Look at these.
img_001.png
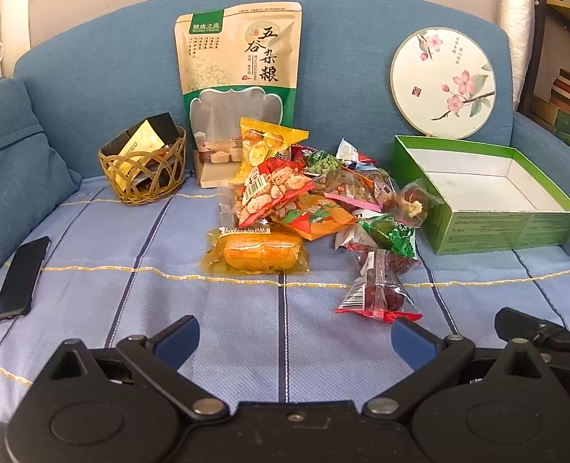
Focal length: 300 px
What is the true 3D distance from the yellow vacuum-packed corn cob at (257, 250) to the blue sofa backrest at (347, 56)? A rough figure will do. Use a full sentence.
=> Between the yellow vacuum-packed corn cob at (257, 250) and the blue sofa backrest at (347, 56), the distance is 347 millimeters.
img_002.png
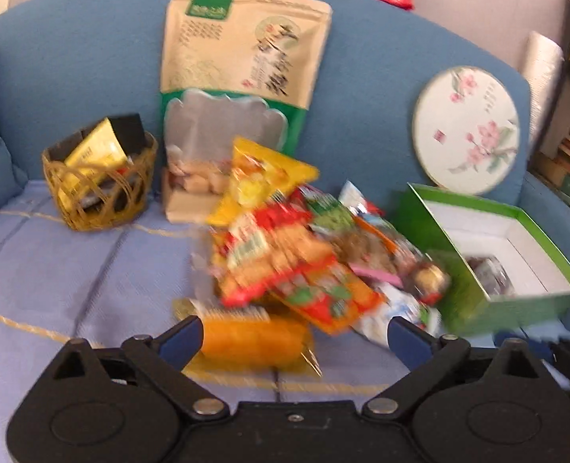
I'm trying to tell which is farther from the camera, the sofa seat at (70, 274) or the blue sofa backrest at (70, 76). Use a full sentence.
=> Given the sofa seat at (70, 274) and the blue sofa backrest at (70, 76), the farther one from the lens is the blue sofa backrest.
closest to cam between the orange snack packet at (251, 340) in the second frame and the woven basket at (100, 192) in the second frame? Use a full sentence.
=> In the depth comparison of the orange snack packet at (251, 340) in the second frame and the woven basket at (100, 192) in the second frame, the closer one is the orange snack packet.
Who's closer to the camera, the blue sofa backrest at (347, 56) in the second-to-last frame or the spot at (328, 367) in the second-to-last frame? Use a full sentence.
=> Checking the blue sofa backrest at (347, 56) in the second-to-last frame against the spot at (328, 367) in the second-to-last frame, the one with less depth is the spot at (328, 367) in the second-to-last frame.
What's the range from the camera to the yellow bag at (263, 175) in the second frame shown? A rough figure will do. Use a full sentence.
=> The z-distance from the camera to the yellow bag at (263, 175) in the second frame shown is 266 millimeters.
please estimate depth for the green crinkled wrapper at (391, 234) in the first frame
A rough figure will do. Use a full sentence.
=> The green crinkled wrapper at (391, 234) in the first frame appears at a camera distance of 279 millimeters.
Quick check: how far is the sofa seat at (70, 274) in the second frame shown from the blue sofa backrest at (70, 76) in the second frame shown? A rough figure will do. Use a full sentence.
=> The blue sofa backrest at (70, 76) in the second frame shown lies at a distance from the sofa seat at (70, 274) in the second frame shown of about 286 millimeters.
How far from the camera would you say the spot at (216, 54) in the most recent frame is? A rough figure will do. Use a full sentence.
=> The distance between the lens and the spot at (216, 54) in the most recent frame is 270 millimeters.
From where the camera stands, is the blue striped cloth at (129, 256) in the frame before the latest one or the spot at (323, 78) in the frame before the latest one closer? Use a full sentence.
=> Depth-wise, of the blue striped cloth at (129, 256) in the frame before the latest one and the spot at (323, 78) in the frame before the latest one, the nearer is the blue striped cloth at (129, 256) in the frame before the latest one.
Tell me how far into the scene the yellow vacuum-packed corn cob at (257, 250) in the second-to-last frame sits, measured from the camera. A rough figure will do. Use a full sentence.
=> From where the picture was taken, the yellow vacuum-packed corn cob at (257, 250) in the second-to-last frame is about 280 millimeters away.
